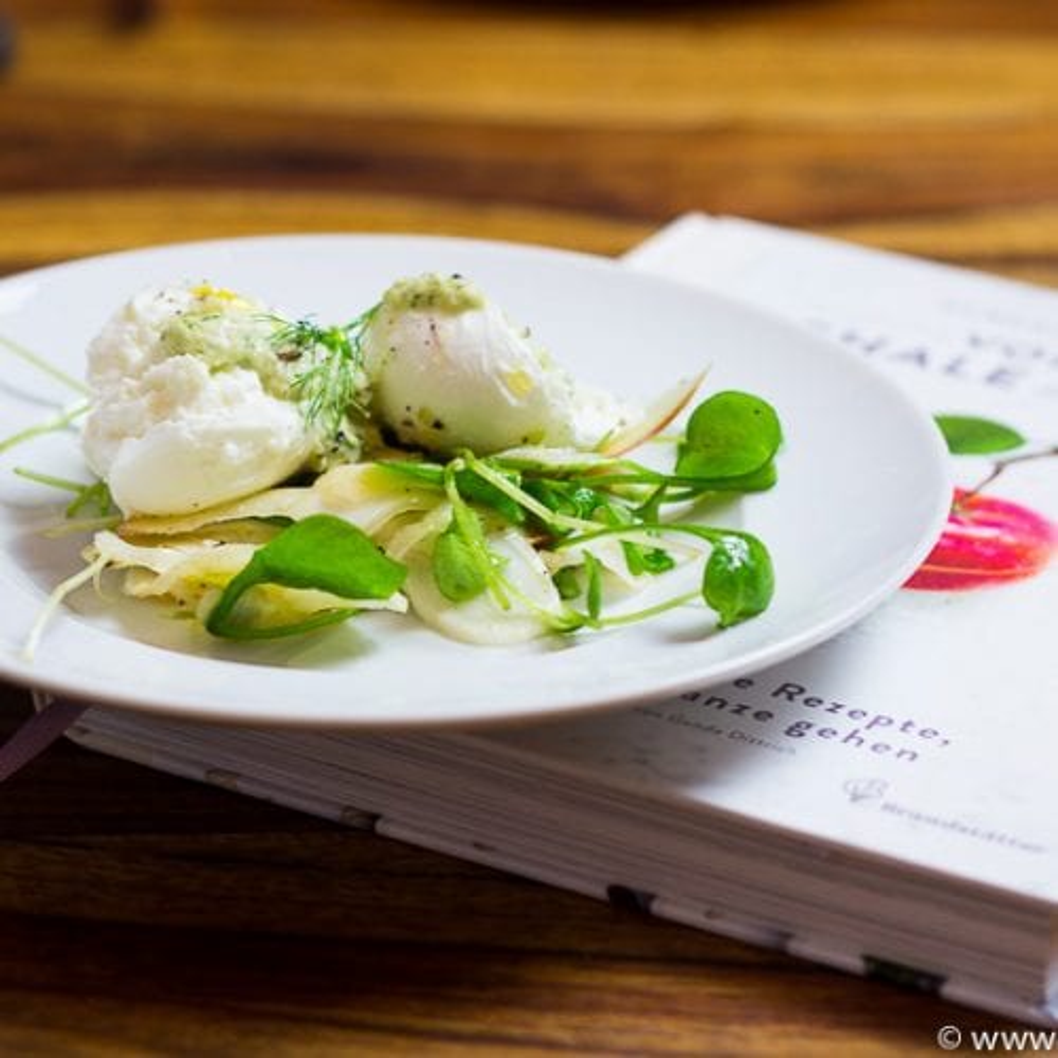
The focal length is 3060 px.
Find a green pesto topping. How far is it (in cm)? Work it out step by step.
Position in the image: (229, 341)
Opposite edges: (172, 320), (284, 373)
Size in the image = sqrt((284 - 172)**2 + (373 - 320)**2) = 124 px
Real size ~ 3.2 cm
Distance = focal length * real size / size in the image = 3060 * 3.2 / 124 = 79.0 cm
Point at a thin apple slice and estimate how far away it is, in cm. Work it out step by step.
Position in the image: (652, 417)
Opposite edges: (602, 453), (703, 375)
Size in the image = sqrt((703 - 602)**2 + (453 - 375)**2) = 128 px
Real size ~ 3.6 cm
Distance = focal length * real size / size in the image = 3060 * 3.6 / 128 = 86.1 cm
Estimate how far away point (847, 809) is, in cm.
71.2
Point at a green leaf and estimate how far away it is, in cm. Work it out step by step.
Position in the image: (309, 568)
Opposite edges: (206, 621), (379, 551)
Size in the image = sqrt((379 - 206)**2 + (621 - 551)**2) = 187 px
Real size ~ 4.5 cm
Distance = focal length * real size / size in the image = 3060 * 4.5 / 187 = 73.6 cm
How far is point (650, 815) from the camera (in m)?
0.723
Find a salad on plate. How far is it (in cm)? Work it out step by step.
Position in the image: (400, 470)
Opposite edges: (20, 470), (769, 483)
Size in the image = sqrt((769 - 20)**2 + (483 - 470)**2) = 749 px
Real size ~ 19.2 cm
Distance = focal length * real size / size in the image = 3060 * 19.2 / 749 = 78.4 cm
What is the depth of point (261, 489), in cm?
78.4
